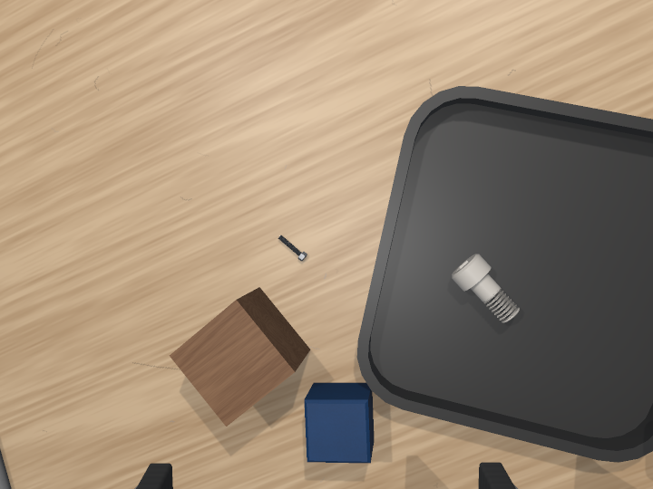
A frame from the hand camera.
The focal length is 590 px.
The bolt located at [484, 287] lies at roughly 12 in from the camera.
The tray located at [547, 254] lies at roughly 12 in from the camera.
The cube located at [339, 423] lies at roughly 12 in from the camera.
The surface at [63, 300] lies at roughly 14 in from the camera.
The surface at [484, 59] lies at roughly 12 in from the camera.
